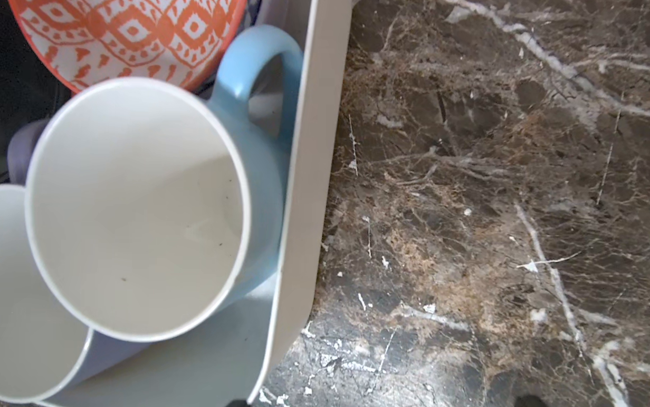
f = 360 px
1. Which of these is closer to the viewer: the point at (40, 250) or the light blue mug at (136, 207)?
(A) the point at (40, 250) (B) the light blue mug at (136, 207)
(A)
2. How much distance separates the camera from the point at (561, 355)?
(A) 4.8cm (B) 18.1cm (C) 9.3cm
(B)
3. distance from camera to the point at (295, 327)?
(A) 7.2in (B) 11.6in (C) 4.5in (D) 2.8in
(A)
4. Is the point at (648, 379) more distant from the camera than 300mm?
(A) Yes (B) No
(B)
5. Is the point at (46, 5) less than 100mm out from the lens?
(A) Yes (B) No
(B)
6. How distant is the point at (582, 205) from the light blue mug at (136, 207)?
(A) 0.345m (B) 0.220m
(B)
